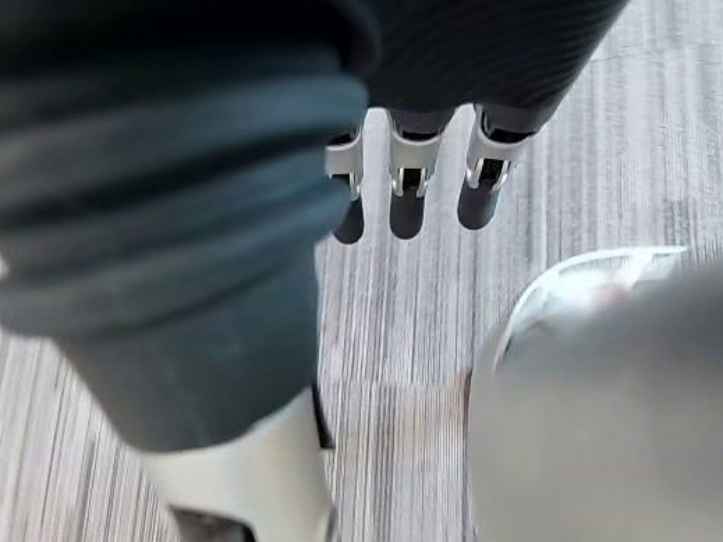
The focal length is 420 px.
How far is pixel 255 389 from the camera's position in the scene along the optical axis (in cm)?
6.1

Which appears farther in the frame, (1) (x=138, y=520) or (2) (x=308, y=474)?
(1) (x=138, y=520)

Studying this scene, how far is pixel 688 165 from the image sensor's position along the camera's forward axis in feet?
1.623

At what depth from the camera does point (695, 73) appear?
504 millimetres

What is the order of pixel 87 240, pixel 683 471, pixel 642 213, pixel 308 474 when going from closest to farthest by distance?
pixel 87 240
pixel 308 474
pixel 683 471
pixel 642 213

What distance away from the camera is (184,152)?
1.88 inches

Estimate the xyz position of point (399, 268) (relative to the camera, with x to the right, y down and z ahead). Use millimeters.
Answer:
(56, -4, 624)

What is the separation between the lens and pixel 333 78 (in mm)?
60

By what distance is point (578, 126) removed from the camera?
0.551 m

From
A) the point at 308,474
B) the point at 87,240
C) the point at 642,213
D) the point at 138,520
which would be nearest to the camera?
the point at 87,240

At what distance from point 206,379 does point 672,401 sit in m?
0.174

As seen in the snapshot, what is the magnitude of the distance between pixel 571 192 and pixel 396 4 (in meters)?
0.554

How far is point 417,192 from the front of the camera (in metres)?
0.188

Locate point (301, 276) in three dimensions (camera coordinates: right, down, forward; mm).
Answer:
(-9, 1, 66)

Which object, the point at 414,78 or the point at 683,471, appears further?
the point at 683,471

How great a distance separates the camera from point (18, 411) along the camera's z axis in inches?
37.84

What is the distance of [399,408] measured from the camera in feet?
1.957

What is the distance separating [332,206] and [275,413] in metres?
0.033

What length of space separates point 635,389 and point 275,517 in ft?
0.565

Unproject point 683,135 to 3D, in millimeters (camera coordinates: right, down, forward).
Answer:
(393, -165, 502)

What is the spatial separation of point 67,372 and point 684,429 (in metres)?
1.072

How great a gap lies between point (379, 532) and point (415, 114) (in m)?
0.611

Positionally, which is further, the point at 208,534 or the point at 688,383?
the point at 688,383
